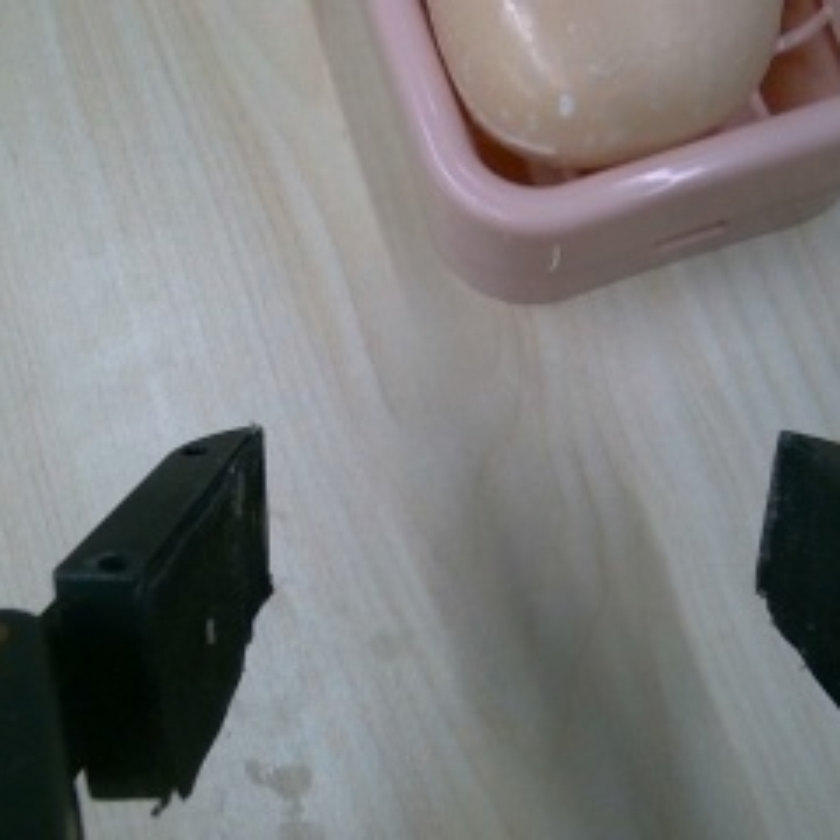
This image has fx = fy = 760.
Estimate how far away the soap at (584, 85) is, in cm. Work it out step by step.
True size ≈ 4.7 cm
Edges: (456, 85), (757, 85)
Size in pixels = 757 − 456 = 301 px
Depth = focal length × true size ÷ size in pixels = 760 × 4.7 ÷ 301 = 11.9 cm
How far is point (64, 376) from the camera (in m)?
0.159
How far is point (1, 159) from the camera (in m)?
0.168
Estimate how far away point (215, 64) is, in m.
0.166
